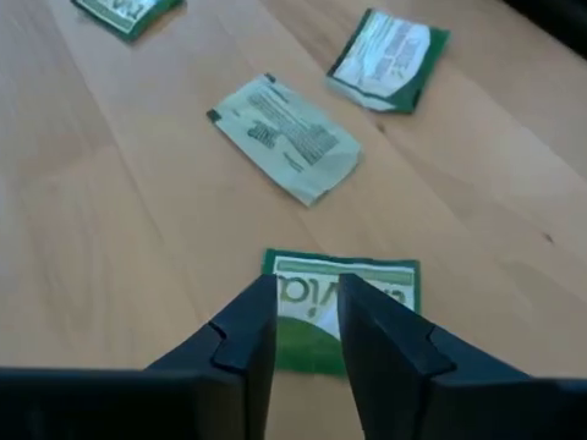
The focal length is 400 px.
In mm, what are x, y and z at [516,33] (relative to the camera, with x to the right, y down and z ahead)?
(101, -85, 188)

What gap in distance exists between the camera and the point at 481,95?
0.173m

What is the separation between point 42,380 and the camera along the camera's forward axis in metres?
0.033

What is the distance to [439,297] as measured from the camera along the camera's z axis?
0.135 metres

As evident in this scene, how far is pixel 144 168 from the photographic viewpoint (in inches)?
6.25

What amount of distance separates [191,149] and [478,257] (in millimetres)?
116

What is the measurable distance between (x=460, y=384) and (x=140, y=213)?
0.129m

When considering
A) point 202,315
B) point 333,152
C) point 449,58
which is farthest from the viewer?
point 449,58

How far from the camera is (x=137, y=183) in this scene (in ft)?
0.510

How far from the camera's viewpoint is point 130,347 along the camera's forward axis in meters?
0.127

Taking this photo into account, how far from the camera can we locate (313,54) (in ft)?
0.608

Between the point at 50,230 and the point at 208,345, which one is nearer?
the point at 208,345

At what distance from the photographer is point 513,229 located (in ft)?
0.477

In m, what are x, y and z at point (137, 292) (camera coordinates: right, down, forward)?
(-0.055, 0.026, 0.135)

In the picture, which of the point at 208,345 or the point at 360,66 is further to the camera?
the point at 360,66

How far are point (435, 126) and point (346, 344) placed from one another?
0.107 m

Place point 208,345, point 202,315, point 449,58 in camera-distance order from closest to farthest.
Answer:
point 208,345
point 202,315
point 449,58

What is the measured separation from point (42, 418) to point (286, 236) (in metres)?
0.113

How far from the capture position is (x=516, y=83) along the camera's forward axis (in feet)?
0.575

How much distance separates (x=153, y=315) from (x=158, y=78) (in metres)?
0.112

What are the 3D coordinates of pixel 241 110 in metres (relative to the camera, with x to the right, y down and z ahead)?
(-0.023, -0.047, 0.170)

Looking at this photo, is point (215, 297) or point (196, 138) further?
point (196, 138)

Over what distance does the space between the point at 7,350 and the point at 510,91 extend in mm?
218
